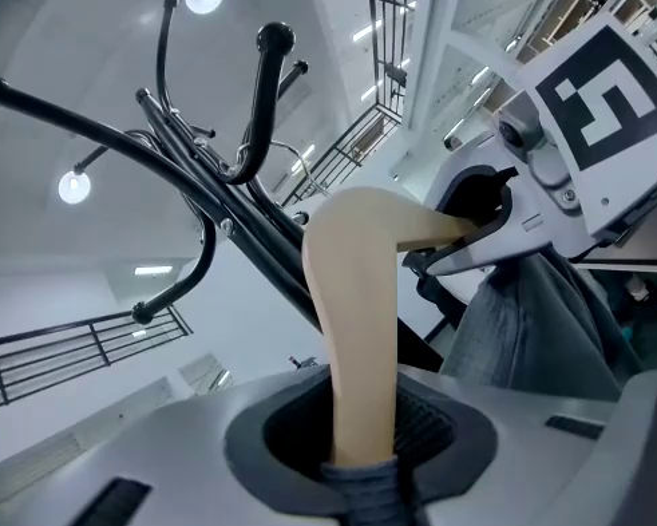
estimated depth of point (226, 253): 115.4 inches
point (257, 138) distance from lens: 4.4 inches
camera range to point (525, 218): 3.4 inches
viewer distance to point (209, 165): 6.2 inches
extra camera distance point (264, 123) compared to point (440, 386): 1.6 inches
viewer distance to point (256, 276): 108.5 inches
